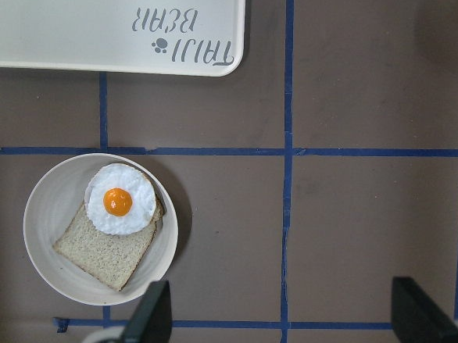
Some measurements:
the fried egg at column 120, row 198 left/right of gripper: Left.
approach-axis distance from the gripper tips to the bread at column 110, row 257: 30.2 centimeters.
tool tip to the fried egg at column 120, row 198 along axis: 29.2 centimeters.
the bread at column 110, row 257 horizontal offset from tool tip: 19.7 centimeters left.
